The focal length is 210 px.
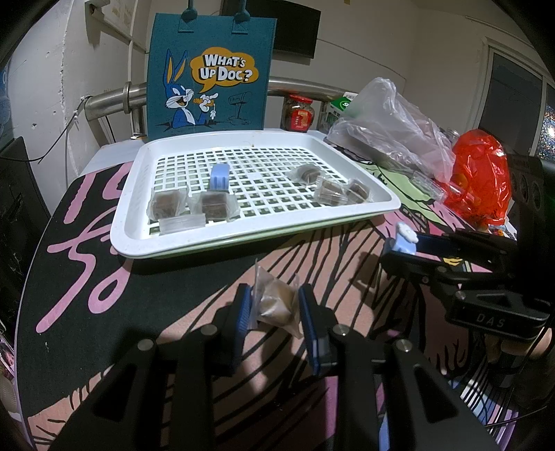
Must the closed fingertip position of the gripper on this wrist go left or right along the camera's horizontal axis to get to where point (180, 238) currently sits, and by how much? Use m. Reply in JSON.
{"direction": "left", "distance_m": 0.066}

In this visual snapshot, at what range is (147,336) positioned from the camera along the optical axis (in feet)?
0.38

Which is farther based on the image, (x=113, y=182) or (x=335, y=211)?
(x=113, y=182)

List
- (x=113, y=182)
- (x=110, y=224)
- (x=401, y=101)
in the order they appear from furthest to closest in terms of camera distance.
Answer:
1. (x=401, y=101)
2. (x=113, y=182)
3. (x=110, y=224)

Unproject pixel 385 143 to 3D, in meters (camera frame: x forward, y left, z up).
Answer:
(0.400, -0.247, 0.204)

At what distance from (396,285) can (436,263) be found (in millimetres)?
74

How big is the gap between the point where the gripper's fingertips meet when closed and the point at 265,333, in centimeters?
3.4

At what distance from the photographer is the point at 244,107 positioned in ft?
1.31

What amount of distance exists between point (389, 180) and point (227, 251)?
344 mm

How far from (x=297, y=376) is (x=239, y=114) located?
1.524ft

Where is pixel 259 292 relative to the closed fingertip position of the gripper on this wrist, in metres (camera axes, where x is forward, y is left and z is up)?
(-0.017, 0.008, 0.003)

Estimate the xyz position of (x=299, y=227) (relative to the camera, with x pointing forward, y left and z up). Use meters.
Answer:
(0.173, -0.020, 0.006)

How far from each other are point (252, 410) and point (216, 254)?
129mm

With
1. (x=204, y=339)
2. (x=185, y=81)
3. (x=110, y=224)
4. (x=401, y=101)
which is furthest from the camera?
(x=401, y=101)

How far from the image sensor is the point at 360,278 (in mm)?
182

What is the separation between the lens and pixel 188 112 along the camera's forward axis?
359 mm

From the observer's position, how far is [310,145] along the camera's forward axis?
379mm

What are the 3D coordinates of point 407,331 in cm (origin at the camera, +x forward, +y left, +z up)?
(14.3, -11.2, -8.3)

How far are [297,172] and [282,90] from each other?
1.248 ft

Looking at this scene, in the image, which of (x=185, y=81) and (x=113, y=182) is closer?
(x=113, y=182)

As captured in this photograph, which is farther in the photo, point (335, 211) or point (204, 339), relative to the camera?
point (335, 211)

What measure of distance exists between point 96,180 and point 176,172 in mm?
149

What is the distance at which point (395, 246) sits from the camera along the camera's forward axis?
0.14 meters

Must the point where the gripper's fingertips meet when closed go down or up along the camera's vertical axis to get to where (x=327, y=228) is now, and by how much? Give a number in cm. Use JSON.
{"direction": "up", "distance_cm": 4.1}

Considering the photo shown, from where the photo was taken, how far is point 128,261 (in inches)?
6.18

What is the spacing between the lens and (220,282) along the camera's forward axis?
0.16 metres

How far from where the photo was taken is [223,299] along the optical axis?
0.15 metres
